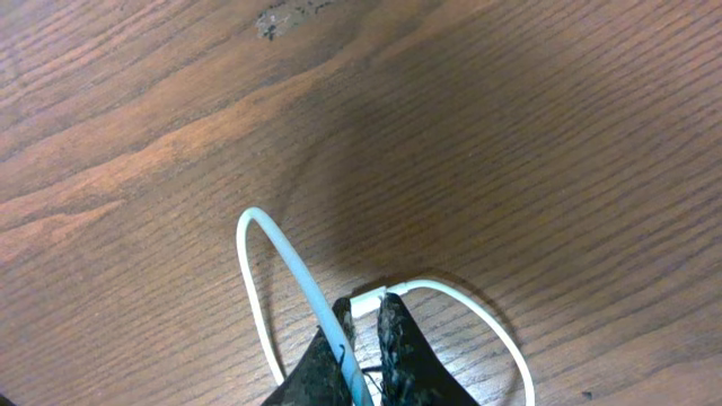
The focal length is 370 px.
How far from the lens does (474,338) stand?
0.150 m

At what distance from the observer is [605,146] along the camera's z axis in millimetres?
149

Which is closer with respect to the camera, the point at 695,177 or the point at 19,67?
the point at 695,177

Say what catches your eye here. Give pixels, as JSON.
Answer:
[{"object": "white cable", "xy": [304, 276]}]

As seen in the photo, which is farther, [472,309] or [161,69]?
[161,69]

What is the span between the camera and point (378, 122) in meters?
0.164

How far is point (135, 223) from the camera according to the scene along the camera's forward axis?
0.579ft

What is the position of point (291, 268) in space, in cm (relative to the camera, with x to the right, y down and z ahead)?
(-2.9, 2.9, 15.8)

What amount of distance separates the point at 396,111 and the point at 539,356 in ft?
0.387

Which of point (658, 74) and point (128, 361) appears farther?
point (128, 361)

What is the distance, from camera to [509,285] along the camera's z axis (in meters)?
0.150

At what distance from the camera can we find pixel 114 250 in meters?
0.177

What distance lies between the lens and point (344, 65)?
0.552 feet

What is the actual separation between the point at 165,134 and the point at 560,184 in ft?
0.597

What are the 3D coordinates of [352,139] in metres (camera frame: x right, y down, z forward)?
(-0.002, -0.028, 0.165)

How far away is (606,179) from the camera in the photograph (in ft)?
0.486

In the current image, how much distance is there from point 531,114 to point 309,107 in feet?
0.319

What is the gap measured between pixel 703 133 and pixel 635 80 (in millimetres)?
33
